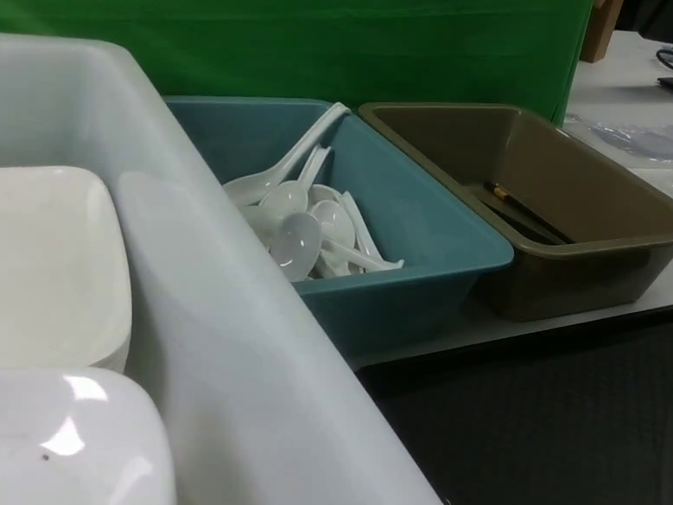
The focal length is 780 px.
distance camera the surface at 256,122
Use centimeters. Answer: 72.4
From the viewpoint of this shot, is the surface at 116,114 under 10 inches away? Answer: Nope
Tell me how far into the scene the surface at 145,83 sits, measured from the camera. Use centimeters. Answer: 57.0
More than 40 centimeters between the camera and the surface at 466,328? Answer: Yep
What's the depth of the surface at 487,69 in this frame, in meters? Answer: 0.843
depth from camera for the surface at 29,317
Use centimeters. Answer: 51.2
